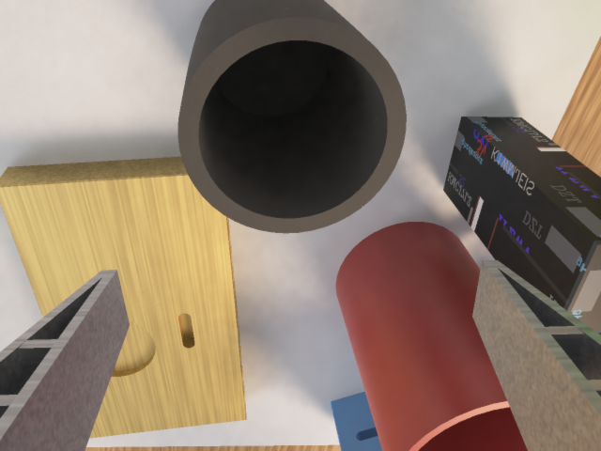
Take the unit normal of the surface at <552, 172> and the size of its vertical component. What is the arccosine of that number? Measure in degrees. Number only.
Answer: 90
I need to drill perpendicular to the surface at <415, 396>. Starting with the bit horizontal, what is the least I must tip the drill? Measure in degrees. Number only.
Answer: 0
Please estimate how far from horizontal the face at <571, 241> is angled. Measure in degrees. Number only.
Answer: 90
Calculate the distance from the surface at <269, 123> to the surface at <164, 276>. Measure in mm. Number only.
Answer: 78
